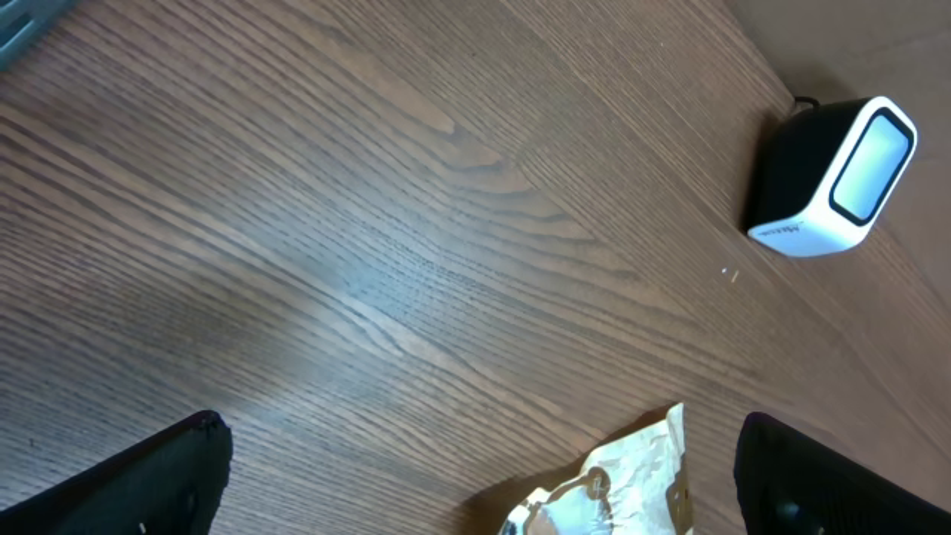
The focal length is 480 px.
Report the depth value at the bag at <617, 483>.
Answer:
347 mm
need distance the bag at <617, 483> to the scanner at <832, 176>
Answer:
290 mm
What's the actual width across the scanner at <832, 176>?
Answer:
105 mm
